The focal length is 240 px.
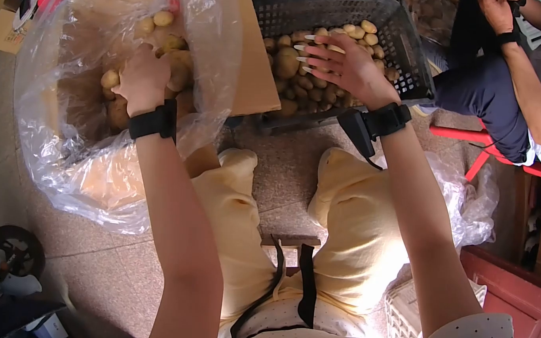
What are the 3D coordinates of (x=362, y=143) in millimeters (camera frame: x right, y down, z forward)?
(127, -35, 319)

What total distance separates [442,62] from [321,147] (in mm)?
621

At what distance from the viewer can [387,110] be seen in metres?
0.280

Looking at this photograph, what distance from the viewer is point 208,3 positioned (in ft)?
0.963

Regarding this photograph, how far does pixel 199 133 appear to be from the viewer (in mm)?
329

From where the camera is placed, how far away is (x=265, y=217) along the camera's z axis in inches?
31.73

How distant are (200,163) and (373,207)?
0.276 meters

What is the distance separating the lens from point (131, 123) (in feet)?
0.780

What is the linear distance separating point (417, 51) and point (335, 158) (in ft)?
1.267

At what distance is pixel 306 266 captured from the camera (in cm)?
49.0

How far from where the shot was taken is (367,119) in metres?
0.307

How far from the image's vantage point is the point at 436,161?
68.4 cm

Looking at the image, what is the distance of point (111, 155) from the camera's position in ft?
1.045

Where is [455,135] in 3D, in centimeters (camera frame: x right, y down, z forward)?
(80.8, -14.0, 83.1)

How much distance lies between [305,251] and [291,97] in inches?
17.79

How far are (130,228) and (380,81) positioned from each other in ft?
1.602

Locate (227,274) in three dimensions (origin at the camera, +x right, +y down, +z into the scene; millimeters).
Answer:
(-62, 156, 332)
